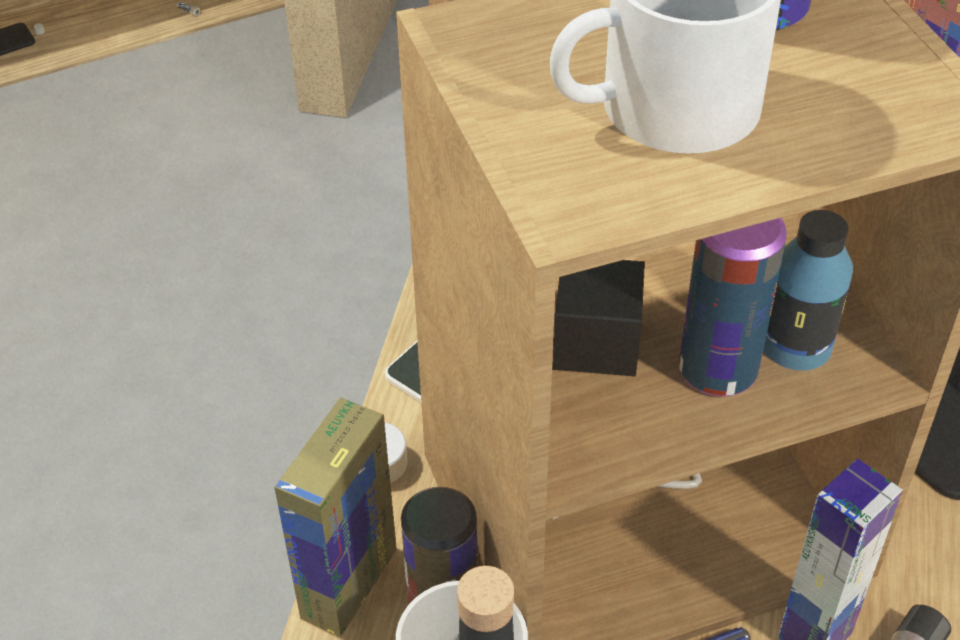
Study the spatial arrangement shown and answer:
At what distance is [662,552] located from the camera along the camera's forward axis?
1110 millimetres

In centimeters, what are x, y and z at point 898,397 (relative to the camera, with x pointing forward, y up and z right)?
(93.5, -5.1, 27.5)

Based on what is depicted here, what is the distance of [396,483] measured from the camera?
1171 mm

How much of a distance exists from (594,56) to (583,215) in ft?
0.45

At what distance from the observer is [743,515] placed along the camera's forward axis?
1.13 m

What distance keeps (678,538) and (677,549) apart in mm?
10

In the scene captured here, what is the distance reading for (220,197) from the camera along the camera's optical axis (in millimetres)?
2396

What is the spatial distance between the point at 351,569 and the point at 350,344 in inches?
44.74

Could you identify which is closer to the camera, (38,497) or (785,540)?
(785,540)

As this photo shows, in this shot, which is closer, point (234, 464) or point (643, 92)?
point (643, 92)

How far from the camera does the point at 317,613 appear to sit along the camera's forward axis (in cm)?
106.4

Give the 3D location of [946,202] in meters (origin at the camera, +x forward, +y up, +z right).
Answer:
(0.860, 0.071, 0.282)

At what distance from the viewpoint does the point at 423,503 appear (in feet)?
3.26

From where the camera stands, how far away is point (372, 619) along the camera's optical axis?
3.558 feet

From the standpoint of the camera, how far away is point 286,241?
2322mm

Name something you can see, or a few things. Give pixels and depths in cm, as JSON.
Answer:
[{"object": "cube", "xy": [600, 319], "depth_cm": 91.1}]

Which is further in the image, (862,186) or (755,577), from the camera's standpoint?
(755,577)

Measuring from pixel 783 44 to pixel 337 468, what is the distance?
403mm
